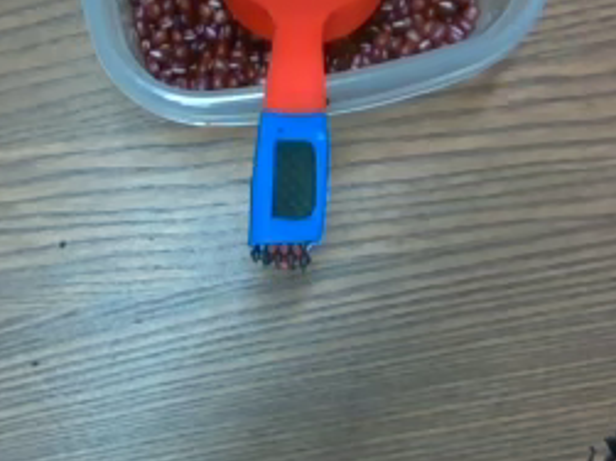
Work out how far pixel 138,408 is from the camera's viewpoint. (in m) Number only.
0.325

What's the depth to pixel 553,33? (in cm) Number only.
35.3

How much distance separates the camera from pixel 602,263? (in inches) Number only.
13.6

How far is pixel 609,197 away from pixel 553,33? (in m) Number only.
0.073

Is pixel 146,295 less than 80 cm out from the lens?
Yep.

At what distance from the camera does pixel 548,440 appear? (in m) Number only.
0.337

